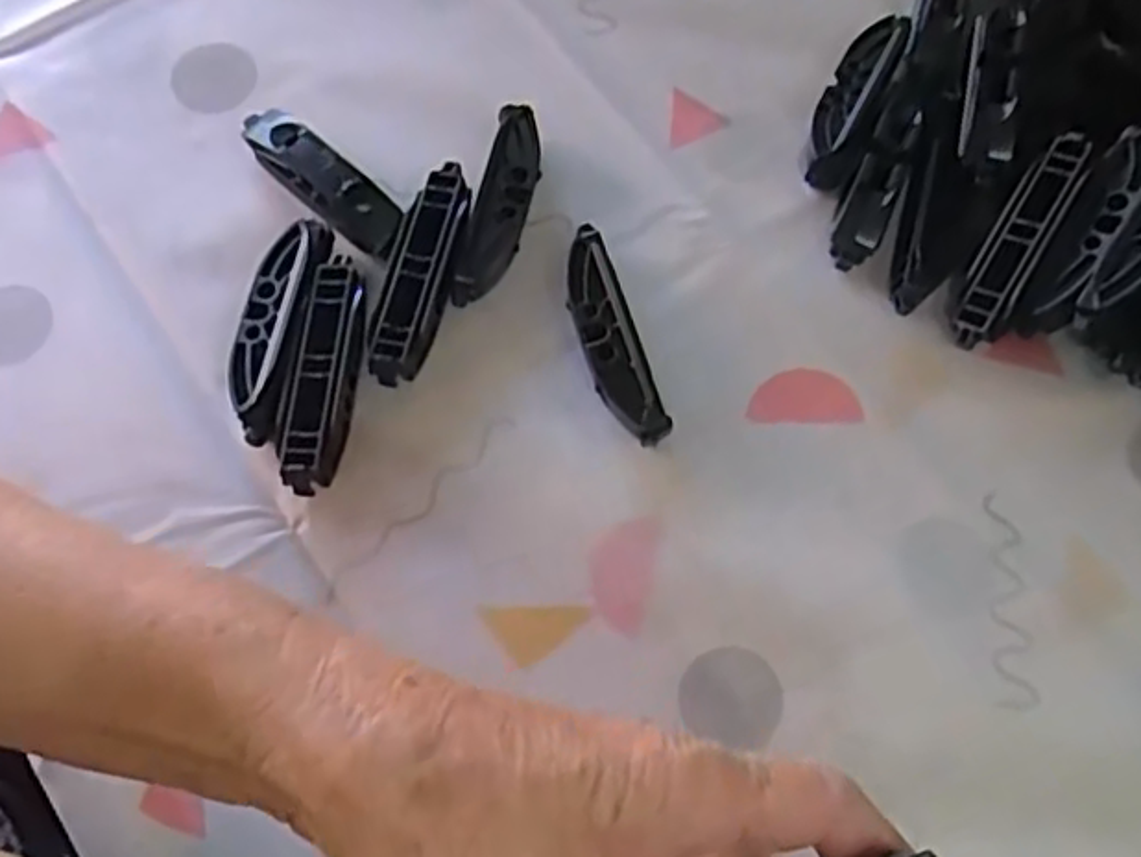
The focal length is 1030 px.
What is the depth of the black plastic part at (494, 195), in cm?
36.8
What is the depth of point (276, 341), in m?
0.340
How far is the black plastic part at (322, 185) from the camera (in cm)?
36.7
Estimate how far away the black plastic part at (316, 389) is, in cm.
34.2
